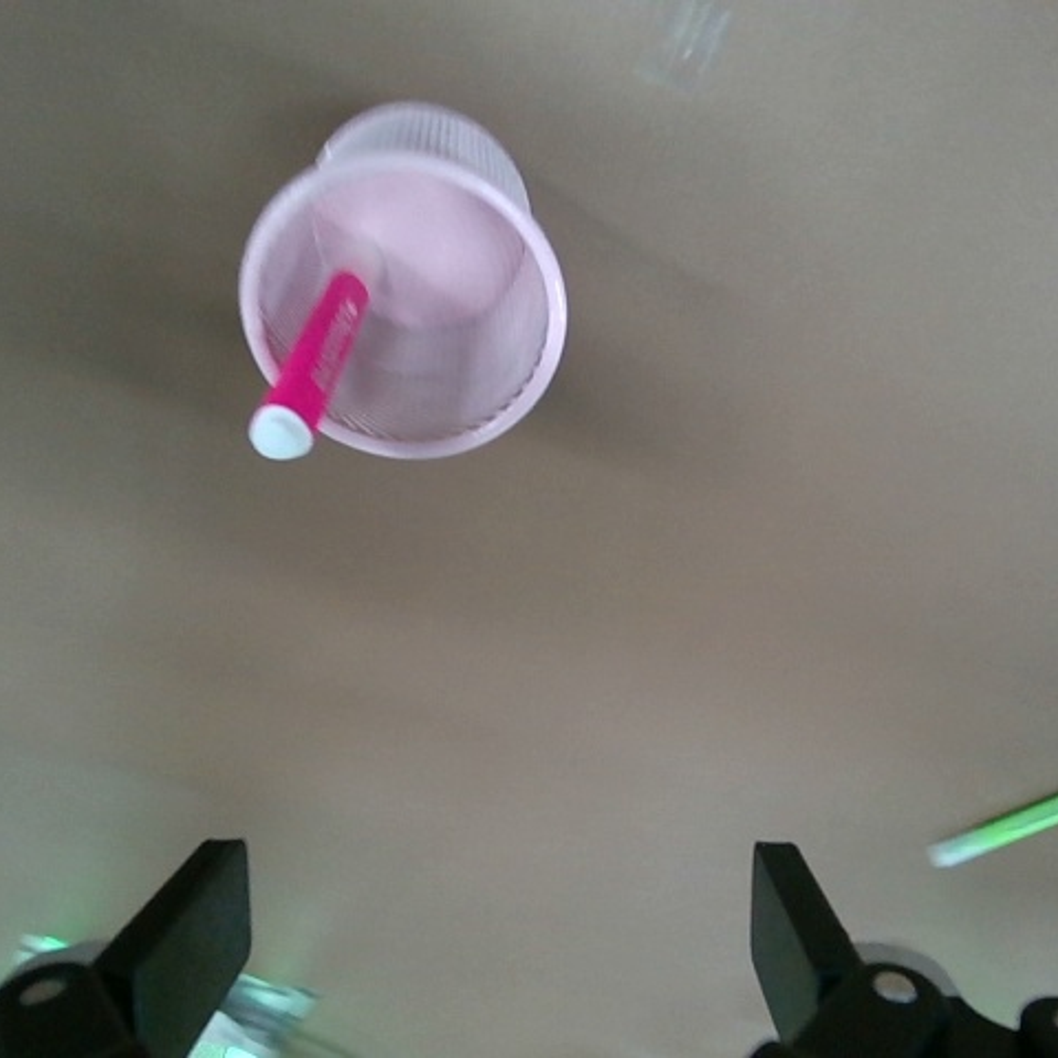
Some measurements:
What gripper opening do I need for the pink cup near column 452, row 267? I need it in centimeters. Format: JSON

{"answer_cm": 8.8}

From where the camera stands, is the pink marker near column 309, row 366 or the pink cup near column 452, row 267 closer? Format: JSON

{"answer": "pink marker"}

